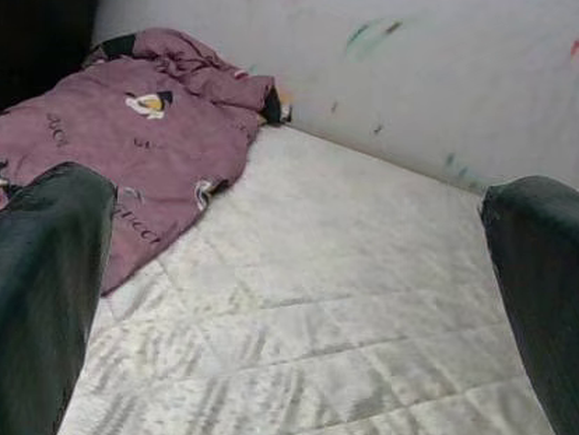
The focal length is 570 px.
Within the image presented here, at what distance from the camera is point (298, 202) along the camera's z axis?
3.420 feet

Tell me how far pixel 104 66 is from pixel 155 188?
0.506 m

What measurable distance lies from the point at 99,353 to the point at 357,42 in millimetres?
950

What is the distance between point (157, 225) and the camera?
0.817 metres

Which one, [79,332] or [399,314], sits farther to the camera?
[399,314]

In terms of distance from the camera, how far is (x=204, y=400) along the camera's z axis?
1.948 ft

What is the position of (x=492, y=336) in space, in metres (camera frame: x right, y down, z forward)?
(0.293, 0.170, 0.860)

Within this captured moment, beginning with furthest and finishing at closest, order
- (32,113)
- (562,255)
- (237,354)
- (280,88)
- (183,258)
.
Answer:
1. (280,88)
2. (32,113)
3. (183,258)
4. (237,354)
5. (562,255)

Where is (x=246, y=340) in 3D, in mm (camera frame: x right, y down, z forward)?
(-52, 145, 689)

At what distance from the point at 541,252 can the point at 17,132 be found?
968 mm

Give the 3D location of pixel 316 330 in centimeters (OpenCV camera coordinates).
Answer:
(3.3, 14.3, 74.5)

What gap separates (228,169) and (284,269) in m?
0.254

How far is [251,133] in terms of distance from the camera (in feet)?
3.930

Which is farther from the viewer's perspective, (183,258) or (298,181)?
(298,181)

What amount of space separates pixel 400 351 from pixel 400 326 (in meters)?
0.055

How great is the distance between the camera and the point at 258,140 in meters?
1.244

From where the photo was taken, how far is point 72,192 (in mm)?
81

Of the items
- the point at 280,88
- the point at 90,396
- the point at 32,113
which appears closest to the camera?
the point at 90,396

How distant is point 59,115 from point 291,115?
588 millimetres

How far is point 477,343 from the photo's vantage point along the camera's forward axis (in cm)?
83.0

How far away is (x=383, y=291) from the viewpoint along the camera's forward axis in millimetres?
875

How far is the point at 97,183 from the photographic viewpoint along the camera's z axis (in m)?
0.088

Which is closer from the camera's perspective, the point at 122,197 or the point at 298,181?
the point at 122,197
